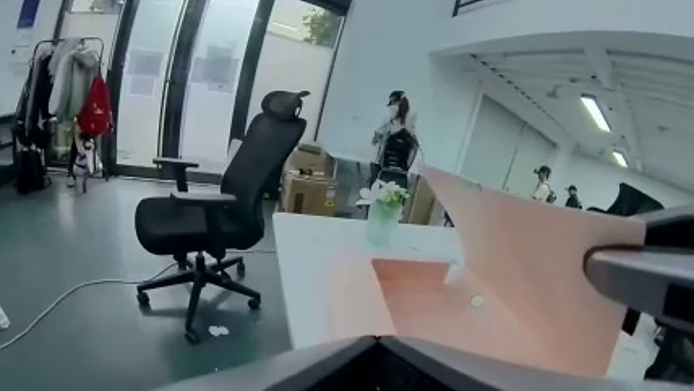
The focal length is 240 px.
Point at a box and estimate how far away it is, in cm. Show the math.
Location: (304, 195)
Edges: (283, 191), (335, 196)
Apparent size = sqrt((335 - 283)^2 + (196 - 191)^2) = 52 px
Physical size: about 48.5 cm
Distance = focal length * physical size / apparent size = 240 * 48.5 / 52 = 223.8 cm
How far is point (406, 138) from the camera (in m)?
2.035
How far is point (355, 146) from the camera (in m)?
2.992
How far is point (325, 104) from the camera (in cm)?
281.2
